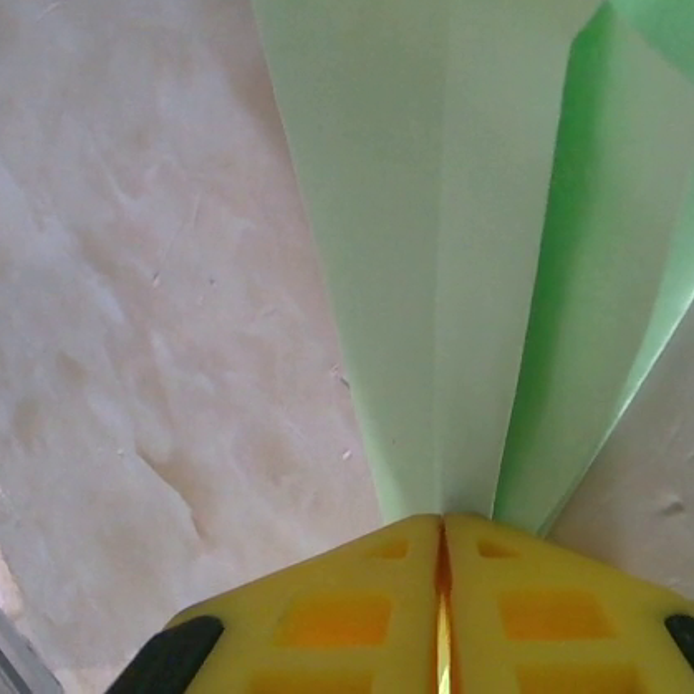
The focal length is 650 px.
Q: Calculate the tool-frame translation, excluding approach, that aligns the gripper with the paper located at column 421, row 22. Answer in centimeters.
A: 0.4 cm left, 6.8 cm up
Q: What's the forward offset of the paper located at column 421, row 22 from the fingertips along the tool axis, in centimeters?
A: Roughly 2.6 cm
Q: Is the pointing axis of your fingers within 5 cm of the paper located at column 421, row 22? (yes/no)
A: No
